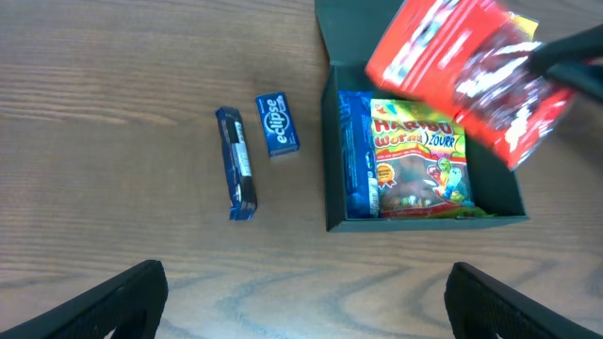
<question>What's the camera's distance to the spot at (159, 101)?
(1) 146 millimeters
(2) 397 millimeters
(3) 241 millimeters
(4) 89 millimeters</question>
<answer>2</answer>
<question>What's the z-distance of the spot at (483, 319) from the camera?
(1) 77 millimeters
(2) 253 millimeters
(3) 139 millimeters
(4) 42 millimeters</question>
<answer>1</answer>
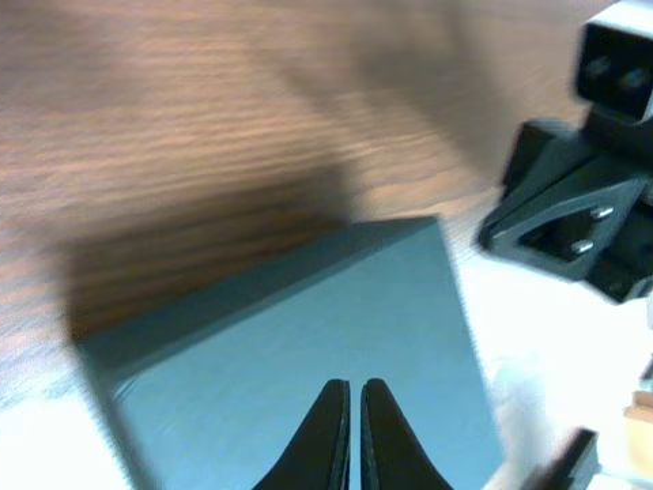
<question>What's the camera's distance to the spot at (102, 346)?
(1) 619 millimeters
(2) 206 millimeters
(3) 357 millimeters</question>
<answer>2</answer>
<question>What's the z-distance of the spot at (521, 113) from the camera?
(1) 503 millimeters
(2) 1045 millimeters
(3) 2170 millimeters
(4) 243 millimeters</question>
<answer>1</answer>
